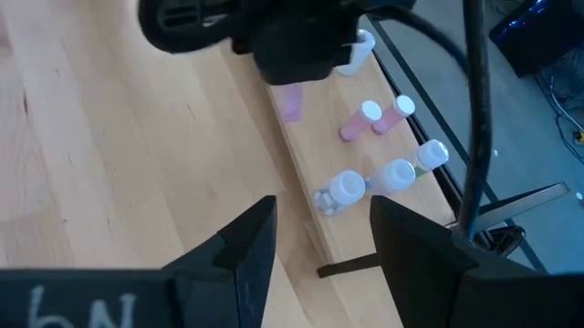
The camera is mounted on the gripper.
In the camera view, which side of the white bottle near (x=359, y=54), right or left, faces toward the gripper?
left
To move the pink bottle near (x=402, y=108) toward the frame edge it is already nearest, should the wrist yaw left or right?
left
After mirroring the image top-to-bottom, which would appear higher, the pink bottle near (x=402, y=108) or the white cap near (x=348, y=183)?
the white cap
Which is safer from a crop that removes the top part of the photo, the pink bottle near (x=402, y=108) or the white cap near (x=348, y=183)?
the white cap
If every pixel's x were replaced by width minus x, which side would the pink bottle near (x=402, y=108) land on, left or right?
left
On a round trip from its current spot to the white bottle near (x=359, y=54) and back, does the gripper's return leg head left in the camera view?
yes
